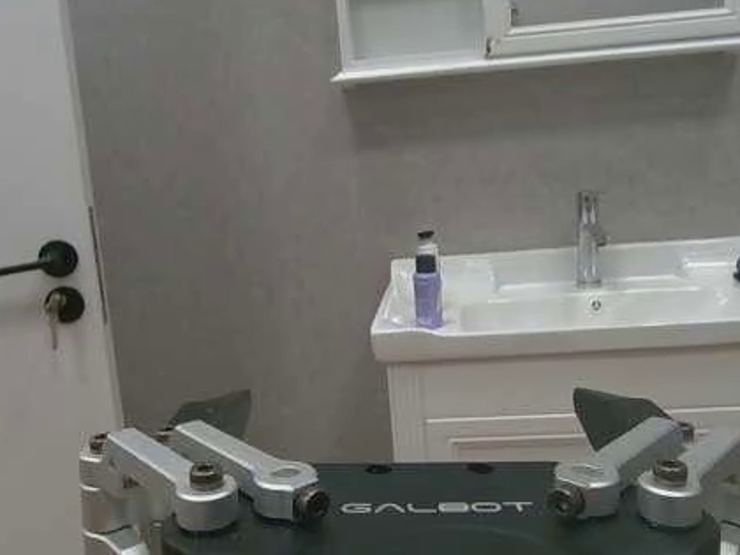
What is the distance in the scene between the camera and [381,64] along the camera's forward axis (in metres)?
1.30

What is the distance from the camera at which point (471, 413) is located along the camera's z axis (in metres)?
1.03

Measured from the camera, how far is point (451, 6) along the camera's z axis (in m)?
1.34

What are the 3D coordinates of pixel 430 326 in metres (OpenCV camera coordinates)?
(0.100, 0.080, 1.148)

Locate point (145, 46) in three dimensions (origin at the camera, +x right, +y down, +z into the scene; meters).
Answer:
(-0.473, -0.488, 1.441)

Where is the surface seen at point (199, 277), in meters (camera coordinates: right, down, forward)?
(-0.373, -0.002, 1.530)

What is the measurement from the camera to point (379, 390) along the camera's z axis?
1529 mm

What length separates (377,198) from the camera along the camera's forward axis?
1442 mm

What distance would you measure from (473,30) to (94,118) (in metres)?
0.81

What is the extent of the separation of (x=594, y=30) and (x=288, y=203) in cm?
69.1

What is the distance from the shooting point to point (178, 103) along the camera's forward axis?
145.5cm

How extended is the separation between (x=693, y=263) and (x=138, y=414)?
4.089 feet

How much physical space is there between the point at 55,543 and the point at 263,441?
58.2 cm

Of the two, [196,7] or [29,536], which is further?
[196,7]

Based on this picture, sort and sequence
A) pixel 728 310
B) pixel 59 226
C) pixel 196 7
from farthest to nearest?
pixel 196 7 > pixel 728 310 > pixel 59 226

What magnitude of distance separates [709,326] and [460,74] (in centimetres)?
69.3

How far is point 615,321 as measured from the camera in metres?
1.30

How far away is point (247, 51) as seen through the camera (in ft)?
4.64

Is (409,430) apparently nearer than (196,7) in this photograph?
Yes

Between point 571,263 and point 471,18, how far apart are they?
1.731 ft

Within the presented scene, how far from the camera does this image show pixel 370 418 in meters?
1.55

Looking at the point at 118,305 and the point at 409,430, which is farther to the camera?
the point at 118,305

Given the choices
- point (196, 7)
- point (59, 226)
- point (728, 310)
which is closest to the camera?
point (59, 226)
